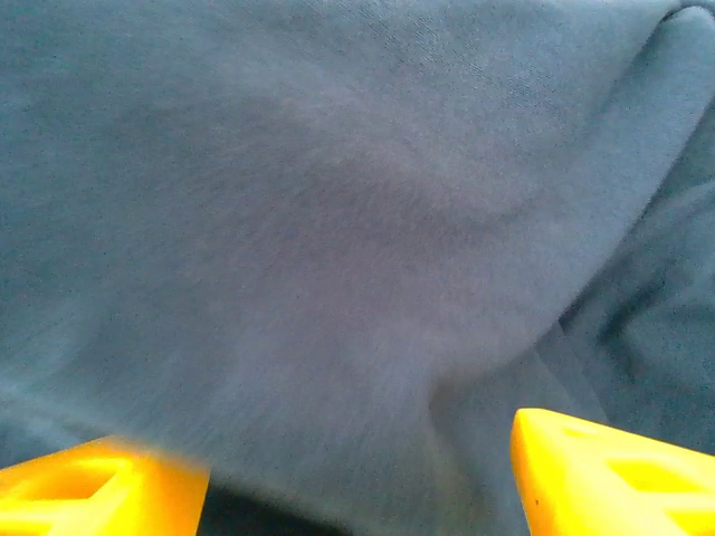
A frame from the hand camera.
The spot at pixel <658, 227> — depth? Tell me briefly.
Maybe 181mm.
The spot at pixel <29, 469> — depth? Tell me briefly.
Maybe 68mm.
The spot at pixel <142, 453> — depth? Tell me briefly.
Maybe 72mm.
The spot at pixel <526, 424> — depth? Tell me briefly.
Maybe 86mm.
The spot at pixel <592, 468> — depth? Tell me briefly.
Maybe 66mm.
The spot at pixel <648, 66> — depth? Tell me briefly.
Maybe 172mm.
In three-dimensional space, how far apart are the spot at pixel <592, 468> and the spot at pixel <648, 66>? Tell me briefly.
Looks like 173mm.
